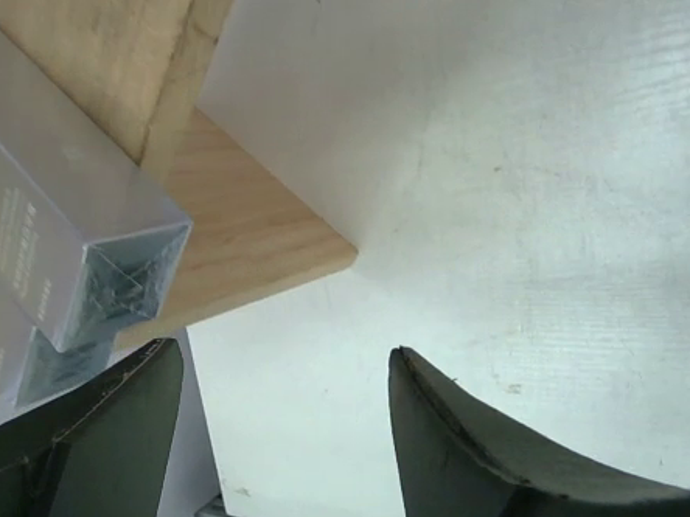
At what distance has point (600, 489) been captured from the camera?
6.7 centimetres

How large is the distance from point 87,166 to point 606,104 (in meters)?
0.254

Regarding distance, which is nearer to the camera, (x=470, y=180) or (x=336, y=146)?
(x=470, y=180)

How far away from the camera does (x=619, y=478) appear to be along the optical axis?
0.244 ft

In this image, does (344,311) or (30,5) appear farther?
(344,311)

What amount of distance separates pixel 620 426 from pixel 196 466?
0.394 meters

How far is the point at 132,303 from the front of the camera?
19.0 cm

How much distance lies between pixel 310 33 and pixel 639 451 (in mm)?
319

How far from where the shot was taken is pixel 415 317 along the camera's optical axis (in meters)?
0.401

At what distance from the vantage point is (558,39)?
325mm

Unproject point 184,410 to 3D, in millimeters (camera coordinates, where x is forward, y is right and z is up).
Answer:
(562, -152, -144)

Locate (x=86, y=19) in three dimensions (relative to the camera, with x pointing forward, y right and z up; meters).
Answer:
(0.198, -0.085, 0.079)

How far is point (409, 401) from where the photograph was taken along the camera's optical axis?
4.90 inches

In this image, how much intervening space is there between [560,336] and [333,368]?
16.6 cm

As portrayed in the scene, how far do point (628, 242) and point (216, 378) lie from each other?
0.344m

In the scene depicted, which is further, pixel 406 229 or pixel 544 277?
pixel 406 229

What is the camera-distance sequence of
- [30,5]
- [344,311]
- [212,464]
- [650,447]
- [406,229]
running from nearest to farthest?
[30,5]
[650,447]
[406,229]
[344,311]
[212,464]

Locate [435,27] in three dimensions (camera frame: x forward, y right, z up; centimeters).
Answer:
(35.9, 5.1, 13.2)

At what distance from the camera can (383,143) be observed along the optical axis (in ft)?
1.284

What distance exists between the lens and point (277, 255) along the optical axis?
36.3 centimetres

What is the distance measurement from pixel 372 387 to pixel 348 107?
0.191 metres

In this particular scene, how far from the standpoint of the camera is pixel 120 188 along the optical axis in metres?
0.182

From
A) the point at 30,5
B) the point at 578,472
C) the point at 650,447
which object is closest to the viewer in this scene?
the point at 578,472
